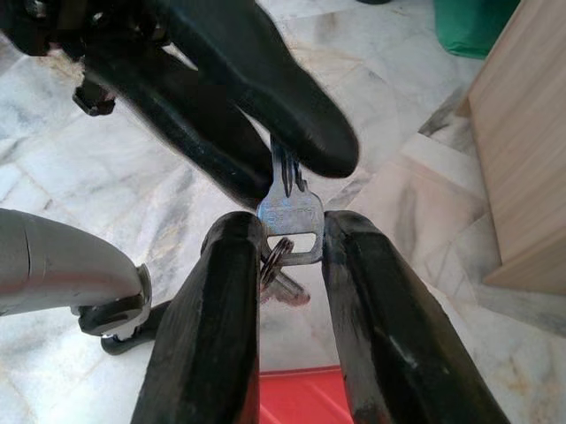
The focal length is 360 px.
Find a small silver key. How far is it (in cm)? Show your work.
Location: (292, 211)
Edges: (260, 204), (319, 200)
Span in pixels = √((319 − 260)² + (204 − 200)²) = 59 px
Real span ≈ 1.7 cm
Depth = focal length × real span ÷ span in pixels = 360 × 1.7 ÷ 59 = 10.4 cm
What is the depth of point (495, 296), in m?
0.844
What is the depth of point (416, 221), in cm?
92.4
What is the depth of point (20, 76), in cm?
117.2
